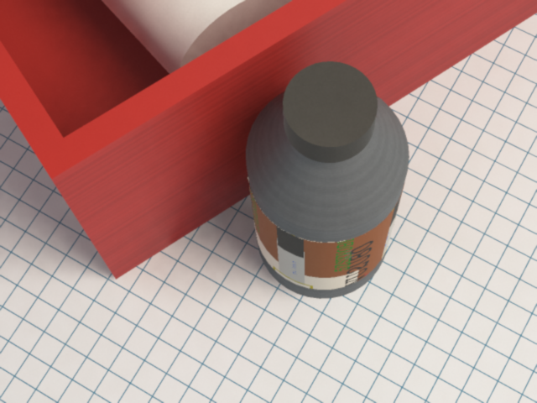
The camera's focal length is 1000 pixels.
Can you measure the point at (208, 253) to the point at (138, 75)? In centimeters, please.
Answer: 9 cm.
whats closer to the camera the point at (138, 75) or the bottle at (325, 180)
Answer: The bottle at (325, 180).
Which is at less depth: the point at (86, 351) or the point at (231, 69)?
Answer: The point at (231, 69).
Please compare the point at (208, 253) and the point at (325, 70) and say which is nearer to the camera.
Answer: The point at (325, 70).
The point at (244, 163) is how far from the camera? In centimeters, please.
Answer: 41 cm.
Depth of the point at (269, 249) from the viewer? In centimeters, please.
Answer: 40 cm.
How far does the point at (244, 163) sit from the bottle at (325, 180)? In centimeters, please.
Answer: 9 cm.
